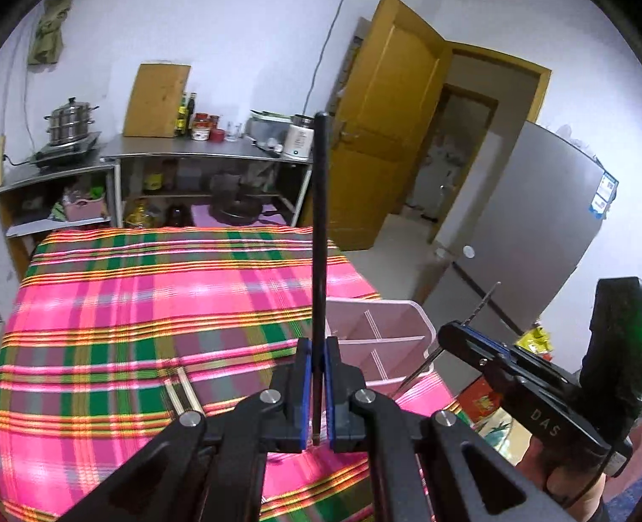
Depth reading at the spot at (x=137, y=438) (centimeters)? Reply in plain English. Relative to the camera, the spot at (x=137, y=438) sits at a depth of 19.0 centimeters.
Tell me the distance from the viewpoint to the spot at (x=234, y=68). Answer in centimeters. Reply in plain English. The photo places the spot at (x=234, y=68) at a depth of 115.4 centimeters.
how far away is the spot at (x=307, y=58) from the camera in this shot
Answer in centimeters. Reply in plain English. The spot at (x=307, y=58) sits 131.1 centimeters from the camera.
